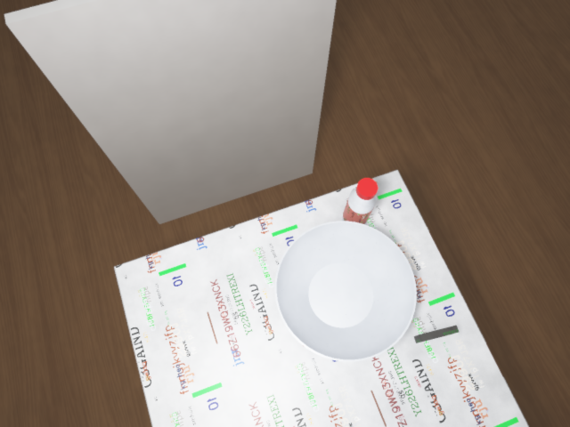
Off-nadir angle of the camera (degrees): 21°
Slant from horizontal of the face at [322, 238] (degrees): 49°
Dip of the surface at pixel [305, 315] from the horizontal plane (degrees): 43°
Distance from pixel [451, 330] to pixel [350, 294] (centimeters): 16.0 cm
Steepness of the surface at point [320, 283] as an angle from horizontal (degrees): 0°
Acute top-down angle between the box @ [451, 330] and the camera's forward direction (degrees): 76°
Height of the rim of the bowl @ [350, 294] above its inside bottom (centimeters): 5.6 cm
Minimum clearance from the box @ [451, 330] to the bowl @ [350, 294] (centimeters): 3.8 cm
